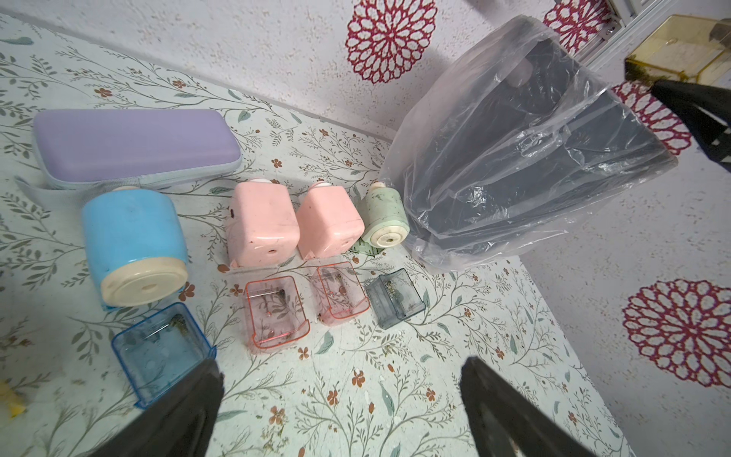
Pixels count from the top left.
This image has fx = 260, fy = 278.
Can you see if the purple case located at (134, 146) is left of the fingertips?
yes
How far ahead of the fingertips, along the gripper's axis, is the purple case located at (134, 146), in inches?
Approximately 7.2 in.
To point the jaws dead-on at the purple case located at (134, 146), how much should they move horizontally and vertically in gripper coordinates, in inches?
Left: 7.8 in; up: 1.7 in.
